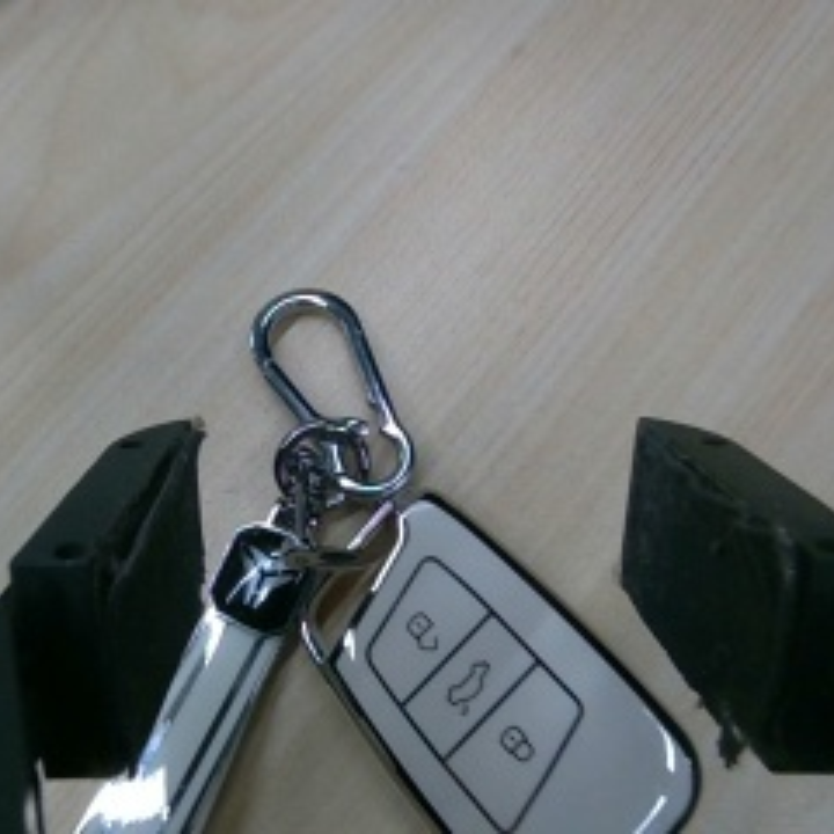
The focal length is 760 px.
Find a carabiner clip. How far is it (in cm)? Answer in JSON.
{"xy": [300, 304], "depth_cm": 15.3}
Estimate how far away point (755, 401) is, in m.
0.142
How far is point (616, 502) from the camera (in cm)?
14.0
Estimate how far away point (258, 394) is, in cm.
15.1
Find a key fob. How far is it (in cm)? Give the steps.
Location: (512, 724)
Opposite edges: (418, 795), (580, 627)
Size in the image = √((580 − 418)² + (795 − 627)²) = 233 px
Physical size ≈ 3.7 cm
Depth = focal length × physical size ÷ size in the image = 760 × 3.7 ÷ 233 = 12.1 cm
